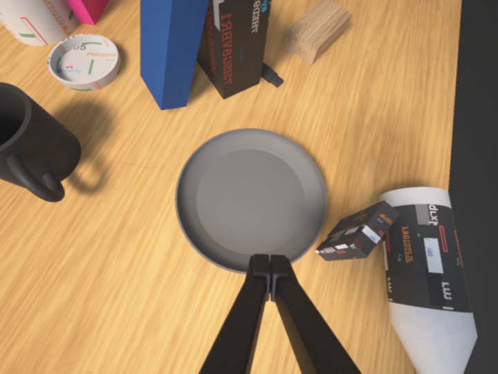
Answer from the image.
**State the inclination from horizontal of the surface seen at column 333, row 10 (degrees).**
0°

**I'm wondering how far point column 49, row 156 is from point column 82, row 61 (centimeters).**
15 centimeters

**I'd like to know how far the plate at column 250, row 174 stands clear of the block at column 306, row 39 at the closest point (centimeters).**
13 centimeters

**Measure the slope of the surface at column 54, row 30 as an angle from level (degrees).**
90°

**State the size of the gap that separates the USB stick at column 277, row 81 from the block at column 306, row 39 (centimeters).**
4 centimeters

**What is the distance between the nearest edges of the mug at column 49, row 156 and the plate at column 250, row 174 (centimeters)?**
9 centimeters

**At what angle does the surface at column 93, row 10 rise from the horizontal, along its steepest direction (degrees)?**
90°

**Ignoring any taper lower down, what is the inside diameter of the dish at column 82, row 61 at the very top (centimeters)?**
7 centimeters

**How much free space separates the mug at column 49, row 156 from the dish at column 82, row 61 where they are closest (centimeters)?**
5 centimeters

